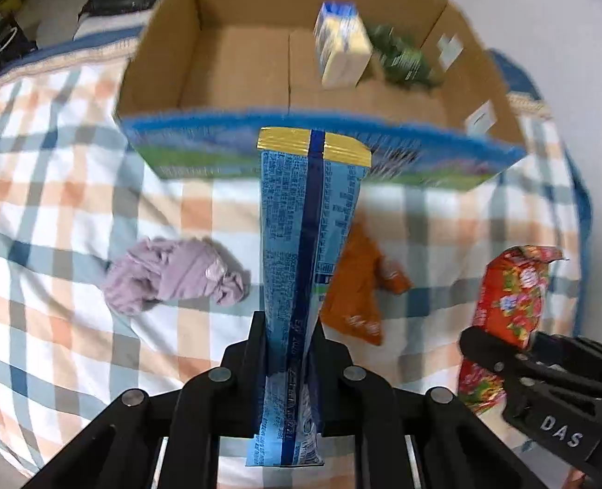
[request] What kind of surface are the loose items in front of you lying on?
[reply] They are lying on a checked cloth in white, peach and blue-grey.
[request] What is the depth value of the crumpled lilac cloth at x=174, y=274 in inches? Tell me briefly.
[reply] Maybe 8.2 inches.
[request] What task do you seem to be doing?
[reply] Putting items into a box
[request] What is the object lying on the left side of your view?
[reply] It is a crumpled, purplish-grey bundle that looks soft.
